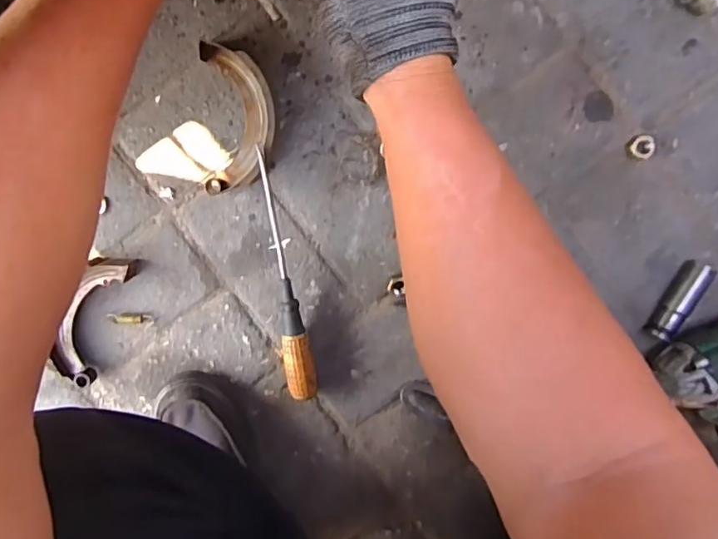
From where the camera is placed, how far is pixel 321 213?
561mm

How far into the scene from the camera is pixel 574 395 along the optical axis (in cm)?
27.9

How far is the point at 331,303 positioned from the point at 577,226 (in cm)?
24.6

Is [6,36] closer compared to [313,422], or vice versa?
[6,36]

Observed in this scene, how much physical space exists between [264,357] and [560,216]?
322 millimetres

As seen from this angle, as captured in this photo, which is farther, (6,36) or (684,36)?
(684,36)

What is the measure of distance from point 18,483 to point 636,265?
0.549 metres

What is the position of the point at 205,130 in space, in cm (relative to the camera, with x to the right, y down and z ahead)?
(-15.2, -13.8, 54.3)

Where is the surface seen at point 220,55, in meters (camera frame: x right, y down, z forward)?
(-0.130, -0.200, 0.512)

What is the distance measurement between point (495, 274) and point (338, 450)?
1.262 ft

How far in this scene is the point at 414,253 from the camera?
0.308 metres

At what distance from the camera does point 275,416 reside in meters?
0.602

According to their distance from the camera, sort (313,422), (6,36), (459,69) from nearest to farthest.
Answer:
(6,36)
(459,69)
(313,422)

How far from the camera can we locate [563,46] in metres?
0.541

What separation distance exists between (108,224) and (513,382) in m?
0.441

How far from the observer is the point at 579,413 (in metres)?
0.279

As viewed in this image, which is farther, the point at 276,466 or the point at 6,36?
the point at 276,466

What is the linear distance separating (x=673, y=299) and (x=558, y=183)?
0.151 meters

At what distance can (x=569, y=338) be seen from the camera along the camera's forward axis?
28.3 centimetres

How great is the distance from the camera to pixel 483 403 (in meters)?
0.292

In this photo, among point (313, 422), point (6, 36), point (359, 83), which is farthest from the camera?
point (313, 422)

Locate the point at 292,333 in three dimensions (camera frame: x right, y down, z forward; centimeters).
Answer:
(-6.7, 6.2, 55.9)

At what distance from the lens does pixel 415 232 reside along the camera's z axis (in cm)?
30.4
